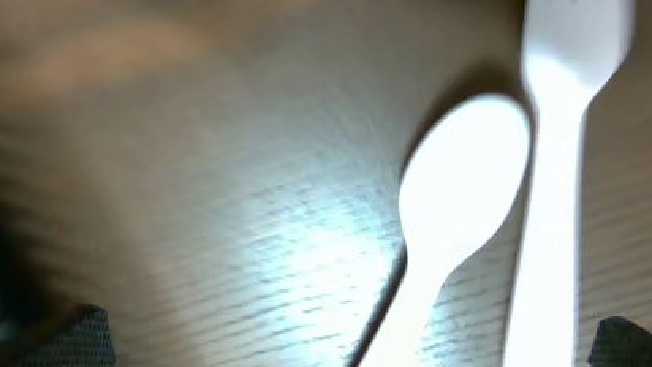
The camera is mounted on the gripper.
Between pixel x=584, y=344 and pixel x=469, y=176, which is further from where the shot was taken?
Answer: pixel x=584, y=344
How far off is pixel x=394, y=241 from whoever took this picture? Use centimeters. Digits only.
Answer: 16.8
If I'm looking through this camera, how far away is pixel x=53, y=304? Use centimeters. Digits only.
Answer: 19.3
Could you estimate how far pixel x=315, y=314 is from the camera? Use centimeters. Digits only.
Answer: 18.2
